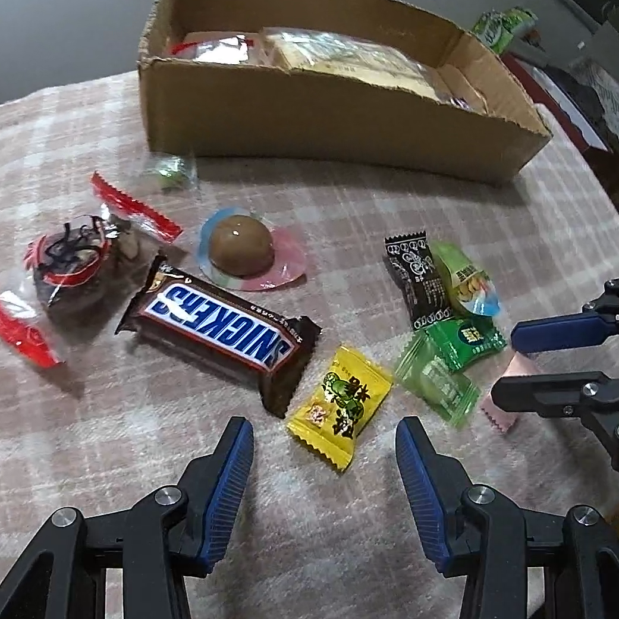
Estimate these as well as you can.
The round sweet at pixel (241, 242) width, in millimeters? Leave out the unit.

28

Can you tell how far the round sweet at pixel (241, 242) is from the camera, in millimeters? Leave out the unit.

149

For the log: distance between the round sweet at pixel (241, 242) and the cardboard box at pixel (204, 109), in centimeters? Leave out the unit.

6.9

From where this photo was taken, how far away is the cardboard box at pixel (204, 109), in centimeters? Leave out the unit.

14.0

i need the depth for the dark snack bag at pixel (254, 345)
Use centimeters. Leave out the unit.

13.2

